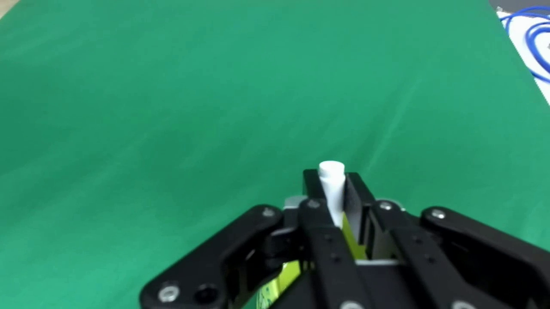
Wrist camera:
1. Tell me the distance from the camera to the point at <401, 37>. Answer in centimeters. Tell me briefly.
Looks like 46.7 cm.
2. Find the distance between the point at <359, 178> and the point at <98, 97>. Answer in centimeters. Tell me briefly.
The distance is about 28.4 cm.
3. Find the depth of the point at <143, 118>. Answer in centimeters. Tell me briefly.
31.4 cm from the camera.
4. Depth to the point at <375, 129>, please. Answer in centimeters. Tell me briefly.
It's about 35.2 cm away.
5. depth from camera for the point at <359, 178>
Answer in centimeters. Tell me briefly.
Somewhere near 15.9 cm.
6. Depth reading at the point at <346, 215>? Answer in centimeters. Tell me briefly.
17.0 cm or so.
7. Give an estimate of the distance between the point at <401, 37> and the point at <143, 118>. Answer in centimeters. Tell me briefly.
Just about 37.9 cm.
8. Distance, the point at <346, 215> to the point at <34, 56>? Answer in centimeters. Tell me briefly.
Around 37.1 cm.
